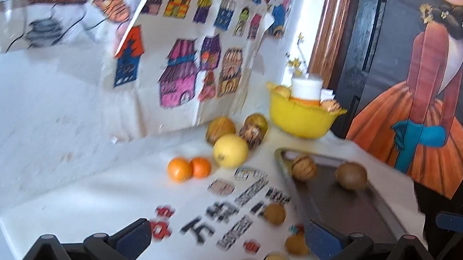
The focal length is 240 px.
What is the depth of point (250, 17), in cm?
42.7
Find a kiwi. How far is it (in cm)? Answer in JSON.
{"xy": [351, 175], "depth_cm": 40.4}
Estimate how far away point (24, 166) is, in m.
0.207
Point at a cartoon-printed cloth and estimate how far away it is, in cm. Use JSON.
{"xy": [179, 69], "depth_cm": 35.0}
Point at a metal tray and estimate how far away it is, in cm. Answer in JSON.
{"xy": [345, 212], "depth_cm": 35.7}
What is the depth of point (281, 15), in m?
0.528
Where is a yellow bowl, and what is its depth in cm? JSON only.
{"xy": [302, 121], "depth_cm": 55.3}
